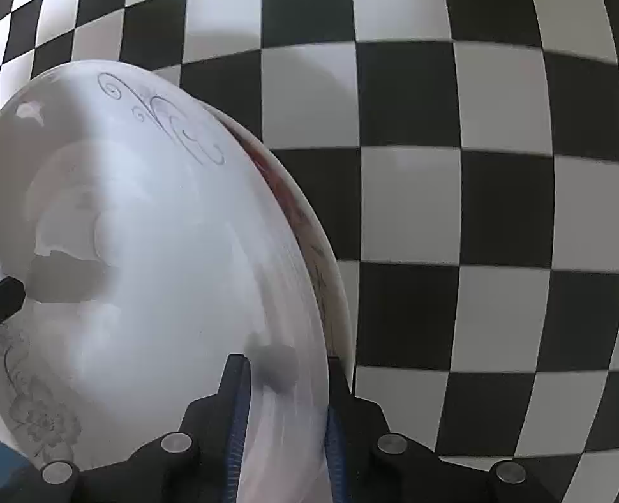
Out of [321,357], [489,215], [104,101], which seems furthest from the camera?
[489,215]

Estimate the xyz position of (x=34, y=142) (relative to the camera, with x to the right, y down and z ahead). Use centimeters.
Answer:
(-12.1, -5.0, 13.7)

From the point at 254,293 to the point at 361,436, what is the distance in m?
0.056

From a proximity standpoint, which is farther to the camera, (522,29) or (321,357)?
(522,29)

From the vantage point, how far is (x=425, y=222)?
0.151m

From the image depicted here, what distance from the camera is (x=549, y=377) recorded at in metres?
0.148

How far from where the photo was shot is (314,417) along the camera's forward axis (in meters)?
0.097

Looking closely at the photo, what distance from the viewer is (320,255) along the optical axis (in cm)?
11.8

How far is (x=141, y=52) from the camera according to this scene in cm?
16.6

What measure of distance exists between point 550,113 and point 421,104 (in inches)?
2.25

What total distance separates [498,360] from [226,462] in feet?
0.424

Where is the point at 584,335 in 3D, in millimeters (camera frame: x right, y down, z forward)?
(125, 36, 142)

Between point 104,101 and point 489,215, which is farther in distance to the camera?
point 489,215

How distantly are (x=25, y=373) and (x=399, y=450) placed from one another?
7.74 inches

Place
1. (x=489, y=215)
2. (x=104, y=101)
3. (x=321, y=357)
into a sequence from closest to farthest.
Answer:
(x=321, y=357) → (x=104, y=101) → (x=489, y=215)

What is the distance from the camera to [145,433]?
0.467ft

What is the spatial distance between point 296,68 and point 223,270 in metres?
0.091

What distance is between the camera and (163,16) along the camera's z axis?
0.529 ft

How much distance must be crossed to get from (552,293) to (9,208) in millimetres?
257

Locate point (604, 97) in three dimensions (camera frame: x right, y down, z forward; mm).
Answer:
(131, -69, 127)

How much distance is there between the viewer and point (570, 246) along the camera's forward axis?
0.458 feet

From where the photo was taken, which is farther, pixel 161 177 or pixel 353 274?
pixel 353 274

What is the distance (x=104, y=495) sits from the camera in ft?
0.176
